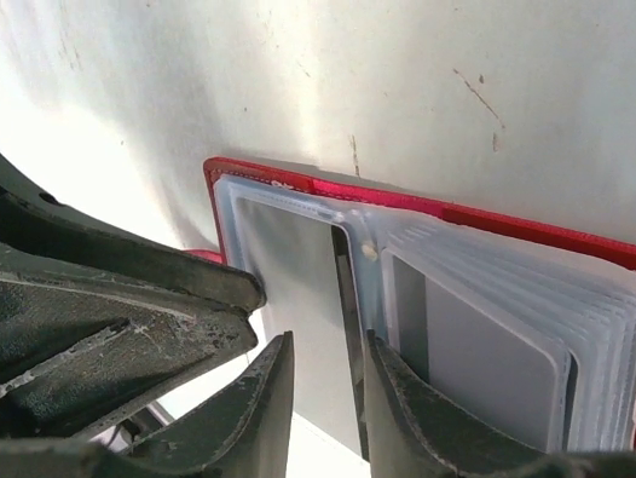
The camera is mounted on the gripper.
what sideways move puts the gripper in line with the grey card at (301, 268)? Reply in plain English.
Taken left-right from the claw, the grey card at (301, 268) is located 0.008 m to the left.
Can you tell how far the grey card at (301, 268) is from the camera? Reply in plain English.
The grey card at (301, 268) appears at a camera distance of 0.158 m.
